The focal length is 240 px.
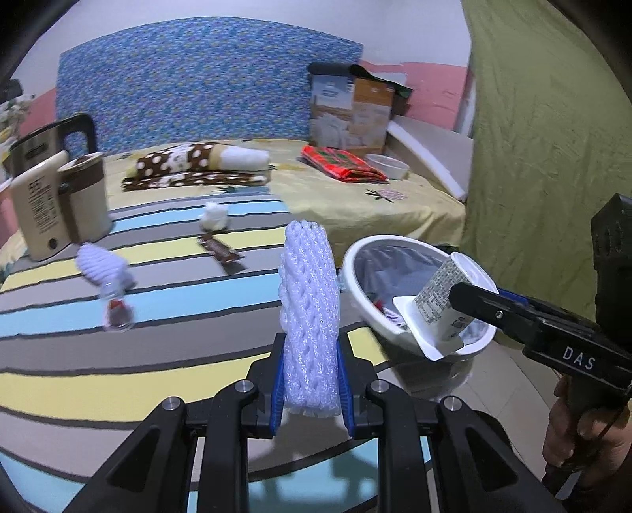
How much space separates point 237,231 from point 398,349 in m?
0.270

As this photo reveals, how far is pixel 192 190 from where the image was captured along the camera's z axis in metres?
0.628

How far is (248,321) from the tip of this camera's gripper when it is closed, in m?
0.113

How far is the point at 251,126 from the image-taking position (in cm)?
121.8

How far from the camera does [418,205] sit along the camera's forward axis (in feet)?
2.678

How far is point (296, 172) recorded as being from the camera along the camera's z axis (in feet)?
2.829

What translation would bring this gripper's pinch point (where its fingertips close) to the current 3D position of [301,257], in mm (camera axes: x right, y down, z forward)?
(-6, -45, 1)

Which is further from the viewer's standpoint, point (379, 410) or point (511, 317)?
point (511, 317)

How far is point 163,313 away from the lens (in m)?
0.209

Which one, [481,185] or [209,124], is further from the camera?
[209,124]

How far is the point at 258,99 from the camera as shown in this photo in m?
1.115

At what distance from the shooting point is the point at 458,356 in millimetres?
219

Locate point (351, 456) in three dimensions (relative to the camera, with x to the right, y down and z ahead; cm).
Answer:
(2.8, 13.0, 13.9)

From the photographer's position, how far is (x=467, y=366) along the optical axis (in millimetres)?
302

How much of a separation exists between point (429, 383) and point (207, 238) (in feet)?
1.141

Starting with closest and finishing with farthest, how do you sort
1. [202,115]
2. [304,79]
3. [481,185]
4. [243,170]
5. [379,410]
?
[379,410]
[243,170]
[481,185]
[202,115]
[304,79]

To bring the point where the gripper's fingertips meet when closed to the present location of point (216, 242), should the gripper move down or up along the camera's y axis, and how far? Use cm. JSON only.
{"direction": "up", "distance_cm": 8.0}

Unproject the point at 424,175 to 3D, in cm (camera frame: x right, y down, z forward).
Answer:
(58.0, -53.5, 110.3)

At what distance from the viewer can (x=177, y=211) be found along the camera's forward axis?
0.369m

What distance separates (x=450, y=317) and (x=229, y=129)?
1470mm

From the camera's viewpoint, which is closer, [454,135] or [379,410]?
[379,410]

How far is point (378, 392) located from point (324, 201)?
0.649 m

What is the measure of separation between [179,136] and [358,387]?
1.491 metres

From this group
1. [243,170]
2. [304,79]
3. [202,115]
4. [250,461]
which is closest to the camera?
[250,461]

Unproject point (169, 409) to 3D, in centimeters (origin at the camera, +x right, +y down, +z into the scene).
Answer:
(-4.7, 4.4, 6.1)

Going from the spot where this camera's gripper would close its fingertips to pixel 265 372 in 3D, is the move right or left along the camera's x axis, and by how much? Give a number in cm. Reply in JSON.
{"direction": "left", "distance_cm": 1.8}

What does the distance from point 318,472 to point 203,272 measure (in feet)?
0.776
